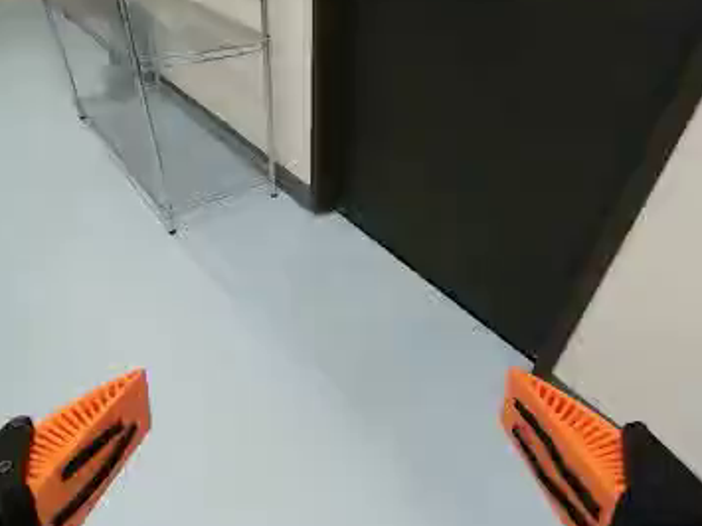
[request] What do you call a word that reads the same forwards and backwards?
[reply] A palindrome
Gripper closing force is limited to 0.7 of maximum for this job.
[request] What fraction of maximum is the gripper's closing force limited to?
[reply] The closing force is limited to 0.7 of maximum.
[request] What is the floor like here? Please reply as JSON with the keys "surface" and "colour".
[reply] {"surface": "smooth floor", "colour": "pale blue-grey"}
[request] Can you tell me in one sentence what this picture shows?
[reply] Two orange gripper fingers are held open above a pale, smooth floor, with a dark door and a wire shelving unit along a light wall.
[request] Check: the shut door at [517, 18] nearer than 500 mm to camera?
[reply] nope
